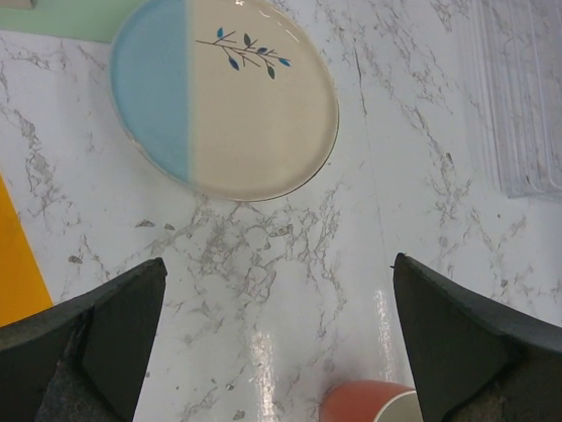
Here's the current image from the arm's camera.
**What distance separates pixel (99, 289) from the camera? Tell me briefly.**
Roughly 11.1 cm from the viewpoint.

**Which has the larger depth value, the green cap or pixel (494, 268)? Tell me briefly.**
This image doesn't seem to have a green cap in it.

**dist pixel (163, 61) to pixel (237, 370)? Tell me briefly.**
I'd say 27.3 cm.

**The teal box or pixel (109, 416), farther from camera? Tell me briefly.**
I can't find the teal box in this picture.

